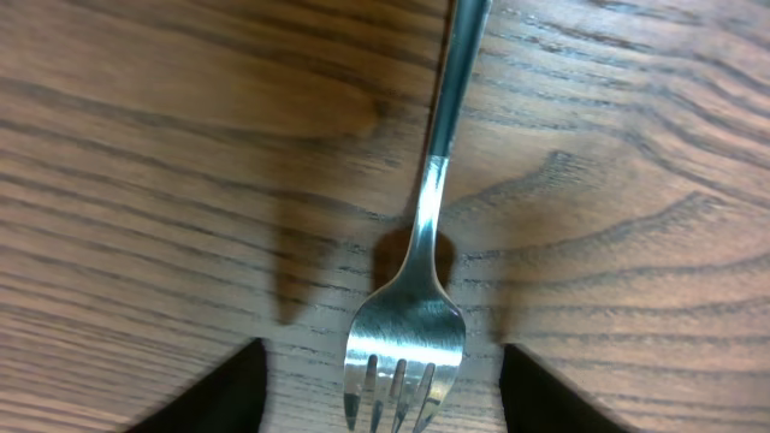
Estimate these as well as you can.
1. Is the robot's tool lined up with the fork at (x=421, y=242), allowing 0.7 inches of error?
Nope
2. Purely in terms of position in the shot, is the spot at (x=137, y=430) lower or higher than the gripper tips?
Lower
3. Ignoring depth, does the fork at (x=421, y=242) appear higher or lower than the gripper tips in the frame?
Higher
